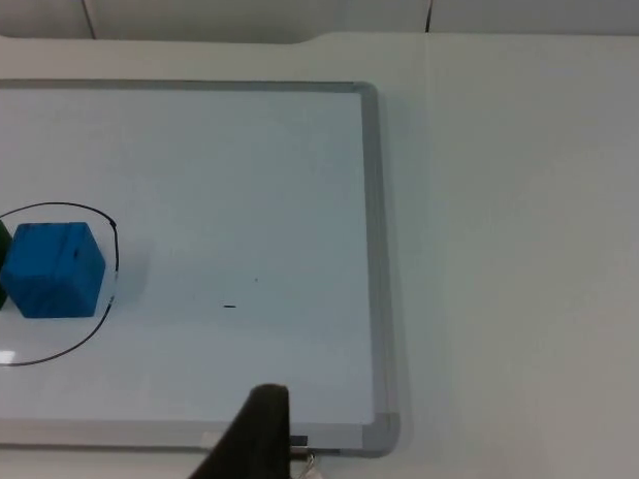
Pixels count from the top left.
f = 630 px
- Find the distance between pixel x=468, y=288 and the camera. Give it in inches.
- 18.7 inches.
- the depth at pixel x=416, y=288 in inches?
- 18.8 inches.
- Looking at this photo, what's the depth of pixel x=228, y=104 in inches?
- 24.6 inches.
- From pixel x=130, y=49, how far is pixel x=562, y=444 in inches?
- 22.9 inches.
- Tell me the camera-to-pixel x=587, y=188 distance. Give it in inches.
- 21.5 inches.
